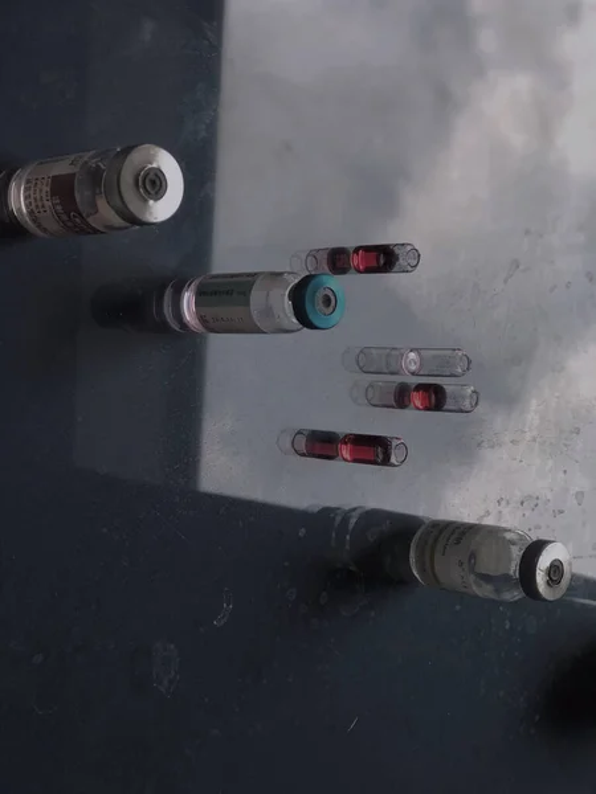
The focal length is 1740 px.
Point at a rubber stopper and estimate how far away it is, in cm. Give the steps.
Position in the image: (318, 302)
Edges: (315, 274), (322, 330)
Apparent span = √((322 - 315)² + (330 - 274)²) = 56 px
True span ≈ 2.0 cm
Distance = focal length × true span / apparent span = 1740 × 2.0 / 56 = 62.1 cm
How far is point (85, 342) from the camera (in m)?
0.633
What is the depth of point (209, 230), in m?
0.669
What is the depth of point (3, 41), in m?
0.602
